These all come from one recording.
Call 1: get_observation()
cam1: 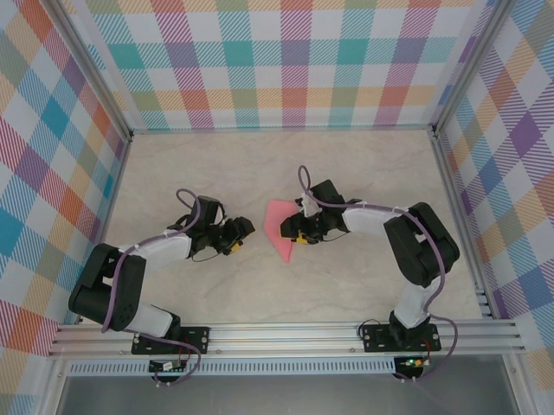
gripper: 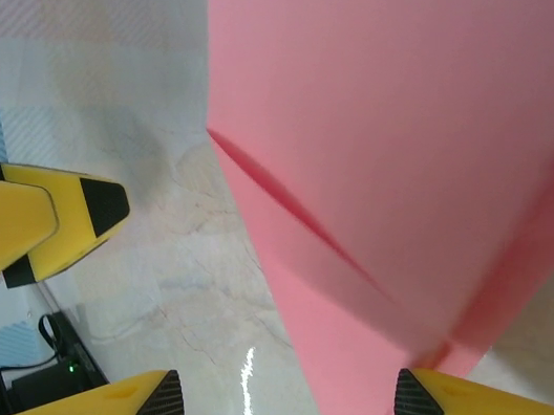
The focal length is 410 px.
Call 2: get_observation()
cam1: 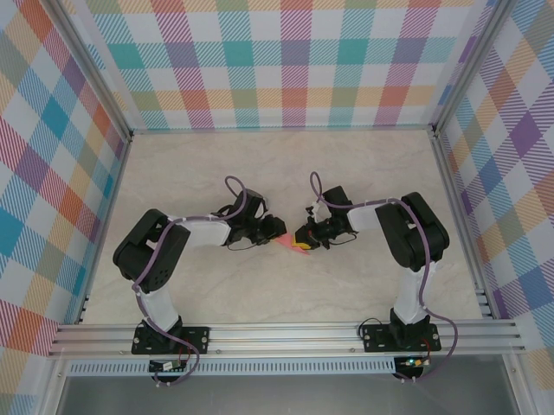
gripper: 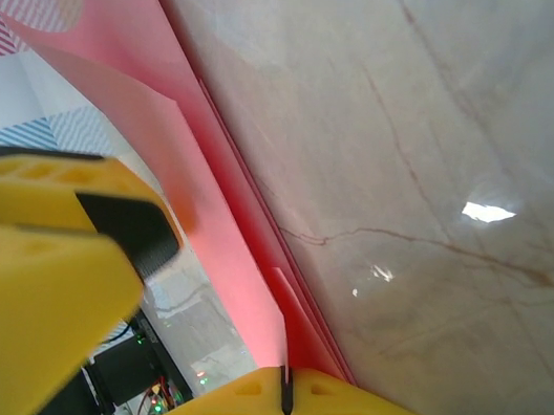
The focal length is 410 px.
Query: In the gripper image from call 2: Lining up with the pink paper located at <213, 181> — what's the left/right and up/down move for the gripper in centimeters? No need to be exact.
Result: That's 2 cm left and 4 cm up.
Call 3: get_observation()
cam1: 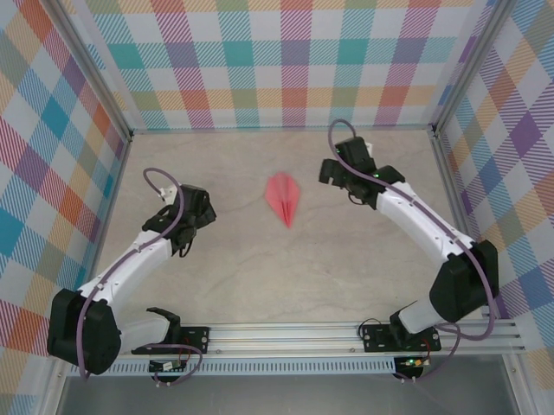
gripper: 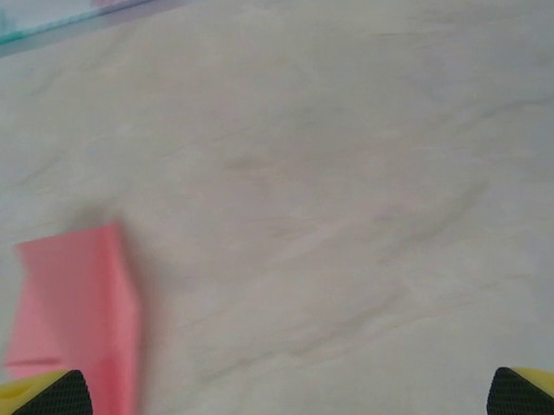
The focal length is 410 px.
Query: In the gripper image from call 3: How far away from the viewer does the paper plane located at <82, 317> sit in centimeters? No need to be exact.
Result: Roughly 31 cm from the viewpoint.
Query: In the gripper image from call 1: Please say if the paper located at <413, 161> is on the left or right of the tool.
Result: Right, no doubt.
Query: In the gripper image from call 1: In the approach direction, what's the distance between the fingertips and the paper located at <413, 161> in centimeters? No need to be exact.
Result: The paper located at <413, 161>: 3 cm.
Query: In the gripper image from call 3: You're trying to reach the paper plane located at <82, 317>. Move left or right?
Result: Left for the paper plane located at <82, 317>.
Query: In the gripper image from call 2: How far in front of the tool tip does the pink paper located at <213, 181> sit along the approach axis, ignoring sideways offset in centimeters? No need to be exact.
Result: The pink paper located at <213, 181> is 2 cm ahead.
